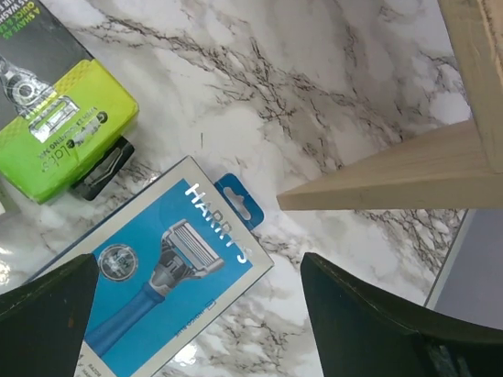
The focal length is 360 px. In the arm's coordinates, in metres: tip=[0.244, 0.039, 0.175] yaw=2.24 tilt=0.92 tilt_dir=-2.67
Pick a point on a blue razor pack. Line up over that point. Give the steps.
Blue razor pack: at (178, 253)
Going straight down, the gripper lands at: (162, 245)
Offset right in the picture ≈ 0.011 m
Offset up in the picture ≈ -0.006 m
Picture right, in the arm's axes = (cos(yaw), sin(yaw)) = (cos(2.24), sin(2.24)) = (-0.620, 0.784)
Picture up, in the arm's axes = (-sin(yaw), cos(yaw)) = (-0.784, -0.620)
Move = offset right * picture right + offset up * picture up = 0.011 * (-0.620, 0.784) + (-0.006) * (-0.784, -0.620) = (-0.002, 0.012) m
Target = tip + move = (0.244, 0.039) + (-0.002, 0.012) = (0.242, 0.051) m
Length of the move = sqrt((-0.002)^2 + 0.012^2) = 0.012 m
Lined up before the move (within 0.02 m)? 0.012 < 0.02, so yes
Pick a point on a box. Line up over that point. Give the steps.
Box: at (9, 79)
Going straight down, the gripper lands at: (162, 245)
Offset right in the picture ≈ -0.100 m
Offset up in the picture ≈ 0.111 m
Picture right, in the arm's axes = (cos(yaw), sin(yaw)) = (cos(2.24), sin(2.24)) = (-0.620, 0.784)
Picture up, in the arm's axes = (-sin(yaw), cos(yaw)) = (-0.784, -0.620)
Move = offset right * picture right + offset up * picture up = -0.100 * (-0.620, 0.784) + 0.111 * (-0.784, -0.620) = (-0.025, -0.147) m
Target = tip + move = (0.244, 0.039) + (-0.025, -0.147) = (0.219, -0.108) m
Length of the move = sqrt((-0.025)^2 + (-0.147)^2) = 0.149 m
Lined up before the move (within 0.02 m)? 0.149 >= 0.02, so no
